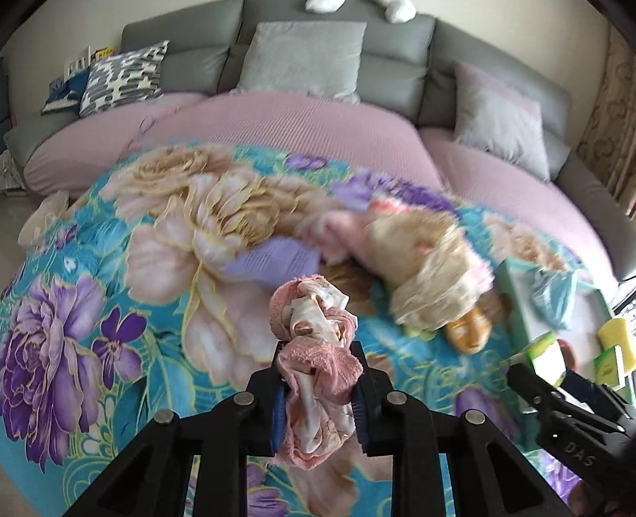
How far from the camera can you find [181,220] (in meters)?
0.27

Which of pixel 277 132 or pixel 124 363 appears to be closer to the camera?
pixel 124 363

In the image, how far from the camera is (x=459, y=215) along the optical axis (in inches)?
14.35

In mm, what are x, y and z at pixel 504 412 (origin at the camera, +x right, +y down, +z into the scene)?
(179, 141, 170)

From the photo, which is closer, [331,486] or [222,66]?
[331,486]

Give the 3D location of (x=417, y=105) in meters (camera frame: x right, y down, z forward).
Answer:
(0.368, -0.580, 0.812)

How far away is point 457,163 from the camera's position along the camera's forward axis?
560 millimetres

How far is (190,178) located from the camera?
32.8 centimetres

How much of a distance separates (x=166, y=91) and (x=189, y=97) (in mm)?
181

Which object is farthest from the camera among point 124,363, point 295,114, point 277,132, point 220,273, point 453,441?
point 295,114

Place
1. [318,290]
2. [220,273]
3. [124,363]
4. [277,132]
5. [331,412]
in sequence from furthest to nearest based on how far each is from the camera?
[277,132]
[220,273]
[124,363]
[318,290]
[331,412]

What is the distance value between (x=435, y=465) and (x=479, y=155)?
2.642ft

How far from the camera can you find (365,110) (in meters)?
0.69

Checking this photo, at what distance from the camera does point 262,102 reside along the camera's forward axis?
61.3 cm

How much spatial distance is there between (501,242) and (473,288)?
0.21 meters

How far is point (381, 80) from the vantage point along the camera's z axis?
0.76 meters

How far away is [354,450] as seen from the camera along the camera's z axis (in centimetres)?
14.8

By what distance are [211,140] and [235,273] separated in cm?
34.9

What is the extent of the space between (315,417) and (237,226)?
23.0 centimetres

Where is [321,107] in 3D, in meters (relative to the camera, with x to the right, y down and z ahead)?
(0.009, -0.404, 0.617)

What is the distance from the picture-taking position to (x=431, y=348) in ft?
0.69

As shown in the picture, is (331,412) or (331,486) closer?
(331,412)

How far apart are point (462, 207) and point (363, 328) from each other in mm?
298
